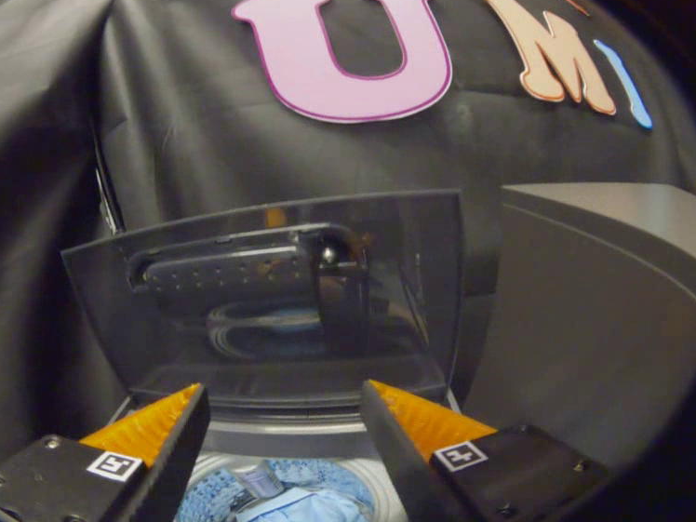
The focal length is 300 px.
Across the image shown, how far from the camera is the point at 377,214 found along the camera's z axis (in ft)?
0.65

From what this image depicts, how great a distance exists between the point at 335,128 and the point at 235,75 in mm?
173

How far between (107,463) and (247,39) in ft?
1.69

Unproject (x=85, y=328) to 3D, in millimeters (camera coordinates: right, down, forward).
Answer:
(-372, 115, 308)

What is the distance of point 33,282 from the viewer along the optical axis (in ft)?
0.72

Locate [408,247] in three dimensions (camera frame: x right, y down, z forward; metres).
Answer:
(0.043, -0.011, 0.209)

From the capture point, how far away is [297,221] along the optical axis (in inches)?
7.72

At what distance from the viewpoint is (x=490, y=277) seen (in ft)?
1.49

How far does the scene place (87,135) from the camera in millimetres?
274

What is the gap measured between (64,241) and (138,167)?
0.16 m

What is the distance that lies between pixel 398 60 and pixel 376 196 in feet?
1.00

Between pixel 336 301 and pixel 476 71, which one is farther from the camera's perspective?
pixel 476 71

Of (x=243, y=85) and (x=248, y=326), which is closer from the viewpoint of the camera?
(x=248, y=326)

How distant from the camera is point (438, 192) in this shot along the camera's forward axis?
0.647 feet

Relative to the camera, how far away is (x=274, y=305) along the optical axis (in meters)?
0.22

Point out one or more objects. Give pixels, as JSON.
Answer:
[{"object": "grey box-shaped cabinet", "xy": [601, 310]}, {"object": "top-loading washing machine", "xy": [280, 435]}, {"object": "transparent hinged lid", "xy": [266, 301]}]

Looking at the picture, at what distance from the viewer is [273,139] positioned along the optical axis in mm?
379
